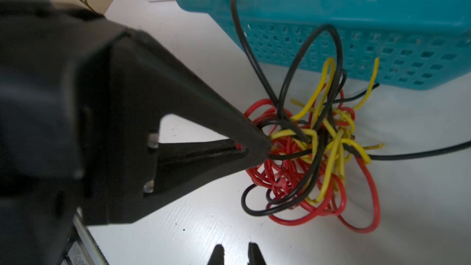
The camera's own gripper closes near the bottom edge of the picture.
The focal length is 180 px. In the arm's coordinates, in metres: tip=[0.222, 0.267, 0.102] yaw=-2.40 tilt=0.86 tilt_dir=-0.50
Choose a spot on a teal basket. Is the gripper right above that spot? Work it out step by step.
Teal basket: pixel (423, 34)
Spot straight below the gripper: (266, 236)
Offset right in the image ≈ 0.113 m
Offset up in the image ≈ 0.112 m
Image right, in the arm's axes = (cos(yaw), sin(yaw)) = (cos(-2.40), sin(-2.40)) = (-0.737, -0.675)
Image up, in the arm's axes = (-sin(yaw), cos(yaw)) = (0.675, -0.737)
Move = offset right × image right + offset up × image up = 0.113 × (-0.737, -0.675) + 0.112 × (0.675, -0.737) = (-0.008, -0.159) m
Target = tip + move = (0.222, 0.267) + (-0.008, -0.159) = (0.214, 0.108) m
Length of the move = √((-0.008)² + (-0.159)²) = 0.159 m
Lined up (within 0.02 m)? 0.159 ≥ 0.02, so no
